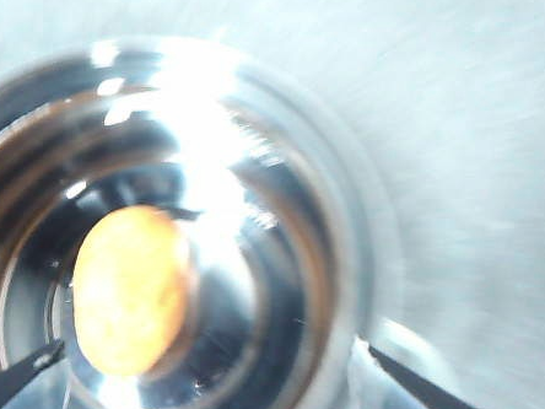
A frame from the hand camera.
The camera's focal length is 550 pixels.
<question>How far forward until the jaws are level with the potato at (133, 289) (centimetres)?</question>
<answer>12.6 cm</answer>
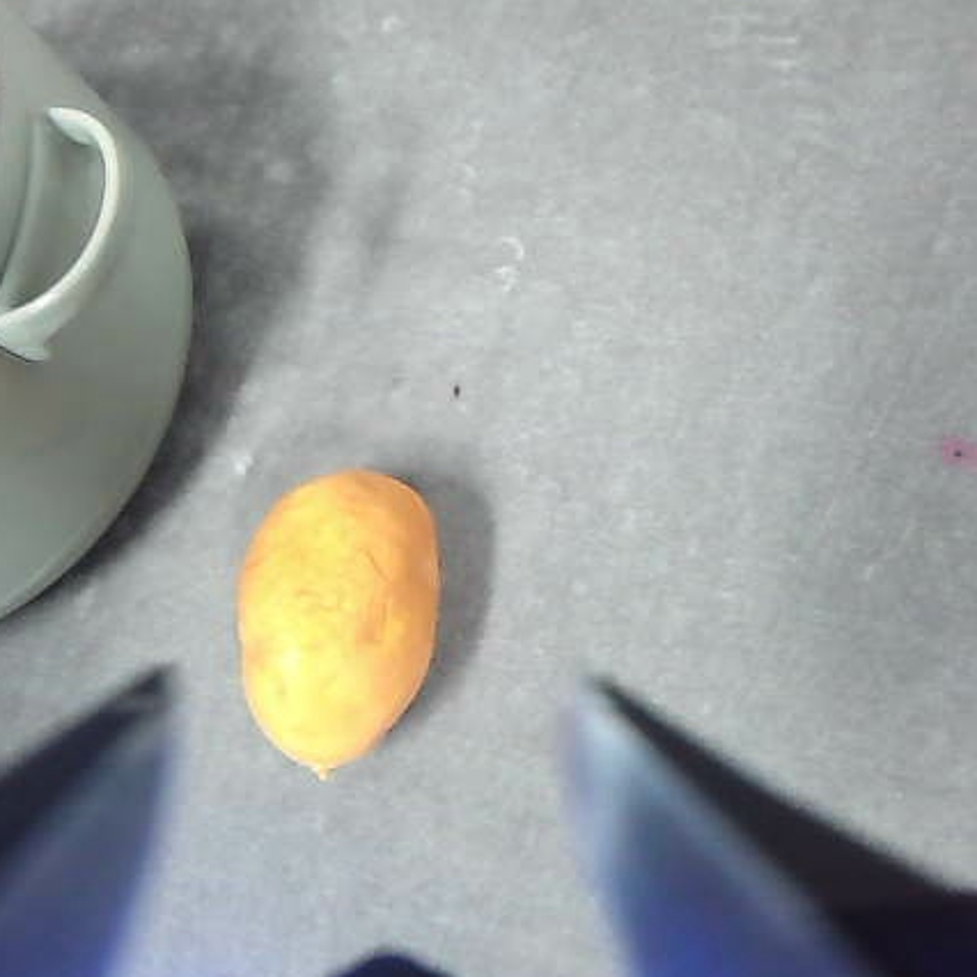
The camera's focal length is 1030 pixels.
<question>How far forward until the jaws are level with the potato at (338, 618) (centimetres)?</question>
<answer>15.2 cm</answer>
